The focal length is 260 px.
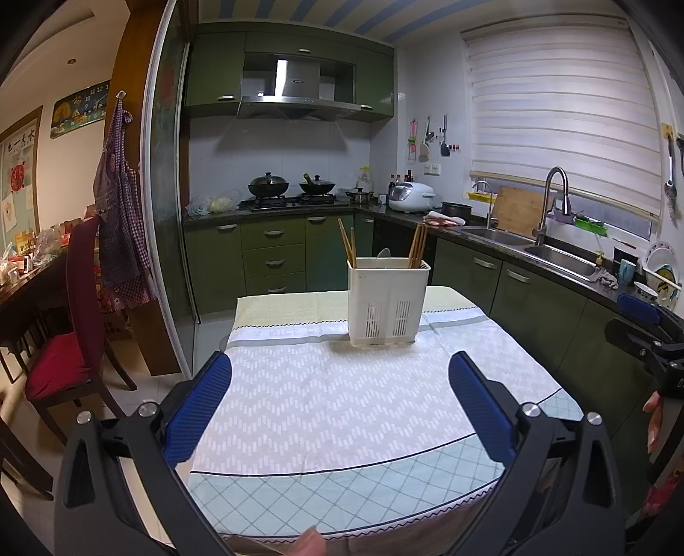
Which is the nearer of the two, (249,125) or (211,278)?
(211,278)

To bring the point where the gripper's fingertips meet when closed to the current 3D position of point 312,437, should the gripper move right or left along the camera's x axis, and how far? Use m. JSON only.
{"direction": "left", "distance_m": 0.035}

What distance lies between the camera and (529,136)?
1112mm

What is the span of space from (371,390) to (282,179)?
184.6cm

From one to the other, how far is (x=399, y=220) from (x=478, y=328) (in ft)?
3.51

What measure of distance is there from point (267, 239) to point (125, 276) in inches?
40.62

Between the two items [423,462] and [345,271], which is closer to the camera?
[423,462]

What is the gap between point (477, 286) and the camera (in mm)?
1071

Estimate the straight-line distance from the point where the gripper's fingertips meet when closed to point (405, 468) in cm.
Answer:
24.2

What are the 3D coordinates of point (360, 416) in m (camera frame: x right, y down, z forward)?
(0.029, 0.190, 0.338)

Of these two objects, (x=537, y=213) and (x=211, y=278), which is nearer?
(x=537, y=213)

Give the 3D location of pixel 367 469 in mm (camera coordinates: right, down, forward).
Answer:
(34, 224, 256)

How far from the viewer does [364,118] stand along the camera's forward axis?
213.4 cm

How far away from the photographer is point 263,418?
0.33m

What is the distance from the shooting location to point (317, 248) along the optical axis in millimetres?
1988

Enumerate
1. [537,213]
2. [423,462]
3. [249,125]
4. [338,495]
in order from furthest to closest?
[249,125]
[537,213]
[423,462]
[338,495]

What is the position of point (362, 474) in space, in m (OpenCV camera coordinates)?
(0.027, 0.227, 0.250)

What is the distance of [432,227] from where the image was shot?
1.29 m

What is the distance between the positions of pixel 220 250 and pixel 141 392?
107.9cm

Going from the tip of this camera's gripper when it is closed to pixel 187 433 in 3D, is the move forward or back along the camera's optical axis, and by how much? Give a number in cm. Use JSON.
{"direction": "back", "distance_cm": 6.3}

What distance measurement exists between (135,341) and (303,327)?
5.792ft

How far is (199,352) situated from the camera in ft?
4.88

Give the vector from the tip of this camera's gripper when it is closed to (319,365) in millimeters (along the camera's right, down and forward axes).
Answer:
(-34, 110, 311)

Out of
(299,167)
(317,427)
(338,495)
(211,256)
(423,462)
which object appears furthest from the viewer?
(299,167)

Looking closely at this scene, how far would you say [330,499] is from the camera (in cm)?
21.7

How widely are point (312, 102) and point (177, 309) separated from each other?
1.70 meters

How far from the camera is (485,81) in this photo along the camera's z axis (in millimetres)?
1228
